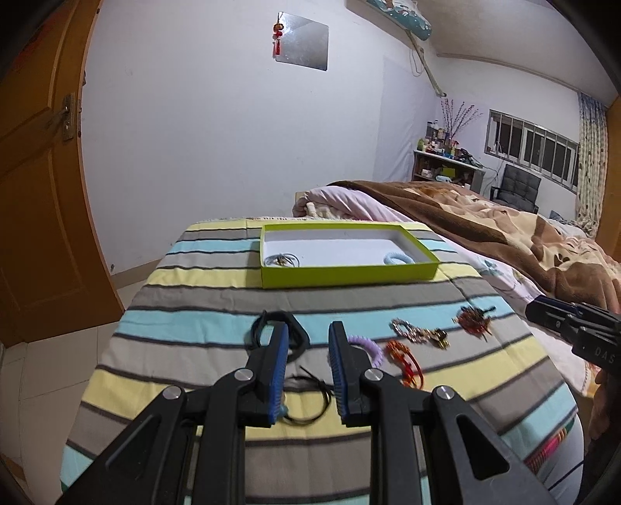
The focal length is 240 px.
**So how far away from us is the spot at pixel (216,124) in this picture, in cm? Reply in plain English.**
The depth of the spot at pixel (216,124) is 102.0cm.

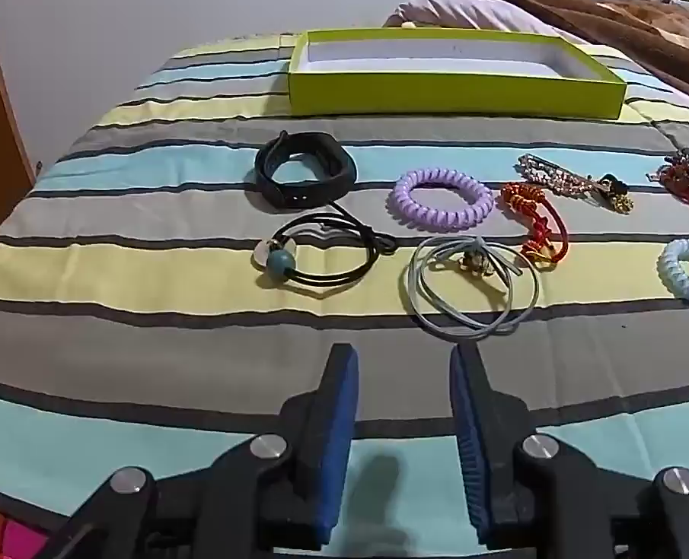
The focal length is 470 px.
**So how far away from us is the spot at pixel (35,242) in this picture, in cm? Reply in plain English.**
The depth of the spot at pixel (35,242) is 23.7cm.

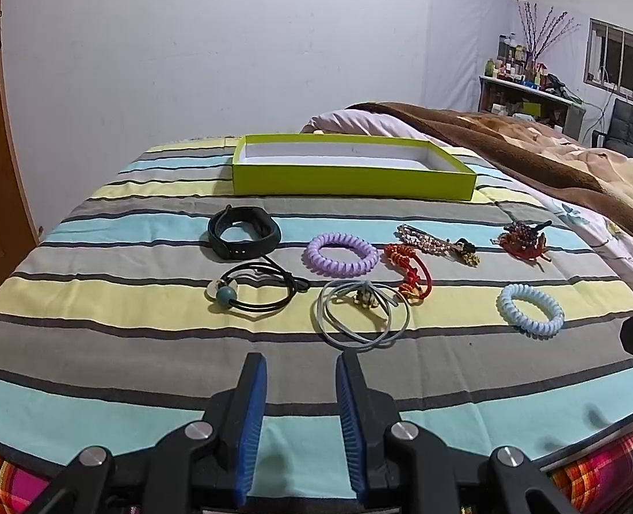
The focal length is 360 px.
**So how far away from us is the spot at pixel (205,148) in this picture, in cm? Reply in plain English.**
The depth of the spot at pixel (205,148) is 52.8cm.

